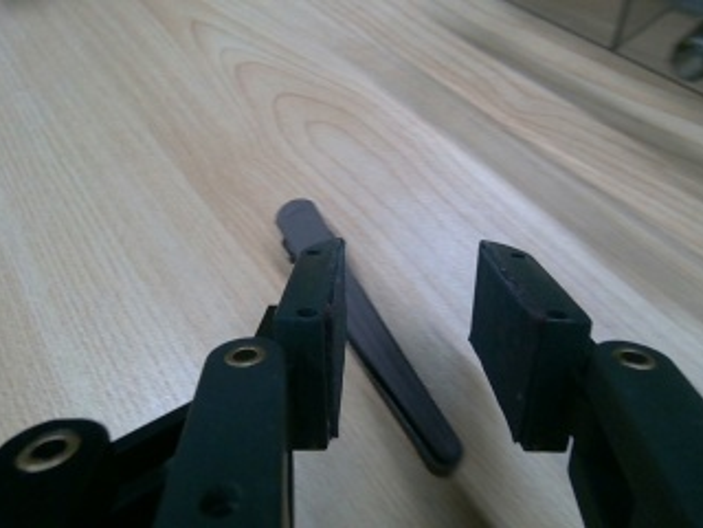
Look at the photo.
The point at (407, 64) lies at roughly 180 millimetres from the camera.
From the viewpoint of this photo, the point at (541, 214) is 134 millimetres away.
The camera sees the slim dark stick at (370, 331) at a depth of 121 millimetres.
